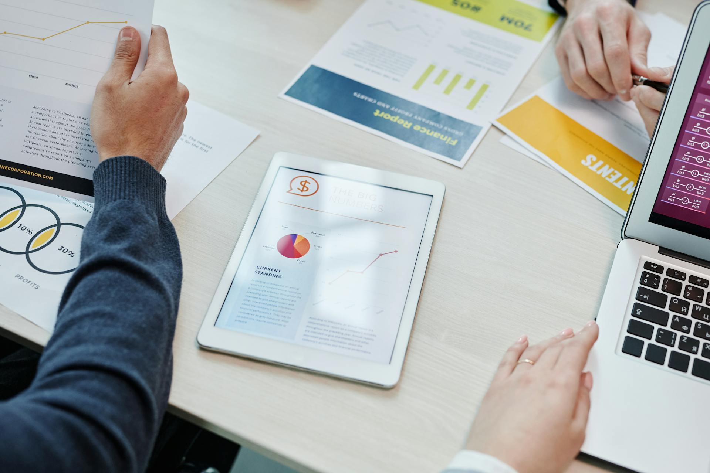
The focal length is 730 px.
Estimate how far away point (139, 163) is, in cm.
63.6
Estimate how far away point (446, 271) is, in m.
0.65
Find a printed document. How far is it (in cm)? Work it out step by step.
Position in the image: (592, 127)
Edge pixels: (551, 166), (684, 36)
Apparent span = √((684 - 551)² + (166 - 36)²) = 186 px
Real span ≈ 19.3 cm
Distance = focal length × real span / apparent span = 730 × 19.3 / 186 = 75.7 cm
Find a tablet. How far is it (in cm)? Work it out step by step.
Position in the image: (327, 269)
Edge pixels: (253, 357), (406, 176)
Apparent span = √((406 - 253)² + (357 - 176)²) = 237 px
Real span ≈ 20.8 cm
Distance = focal length × real span / apparent span = 730 × 20.8 / 237 = 64.1 cm
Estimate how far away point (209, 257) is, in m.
0.65
